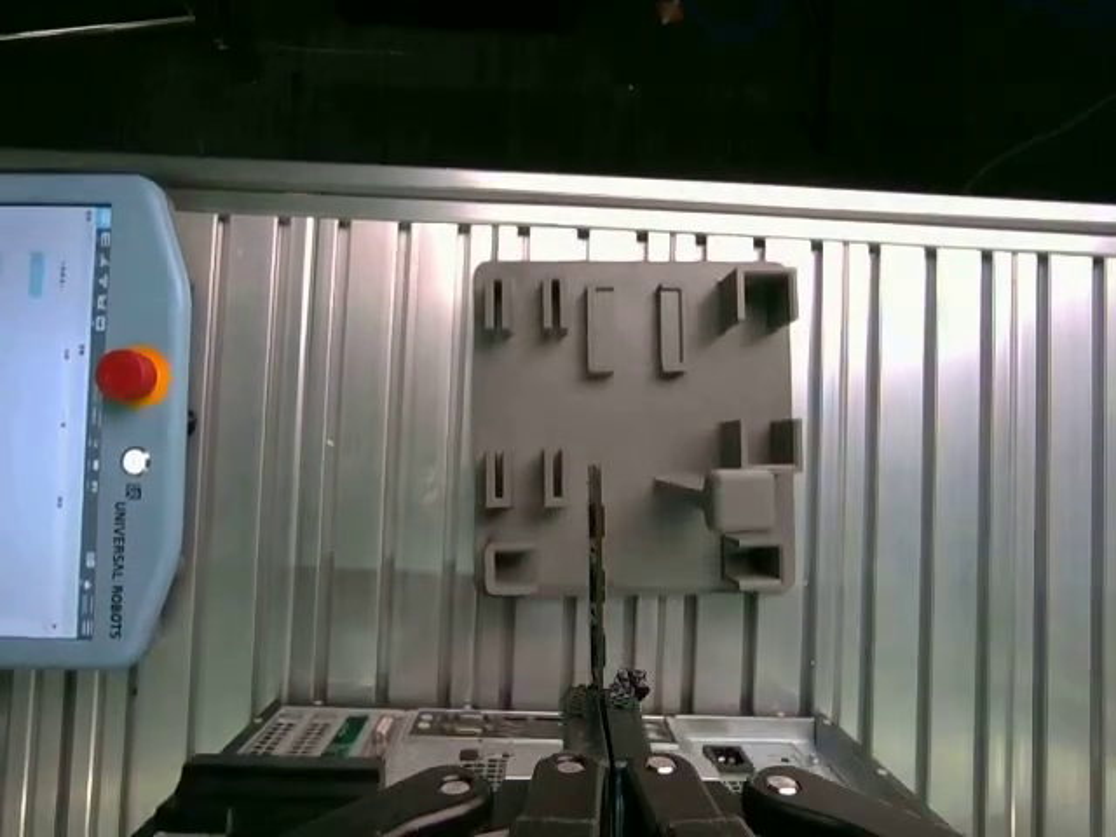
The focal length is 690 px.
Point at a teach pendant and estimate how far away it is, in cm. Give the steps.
Location: (72, 419)
Endpoints: (95, 175), (95, 668)
Span in the image = 668 − 175 = 493 px
True span ≈ 29.4 cm
Distance from the camera = focal length × true span / span in the image = 690 × 29.4 / 493 = 41.1 cm
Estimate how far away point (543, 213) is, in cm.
45.9
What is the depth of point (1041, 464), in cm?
46.5
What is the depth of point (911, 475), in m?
0.461
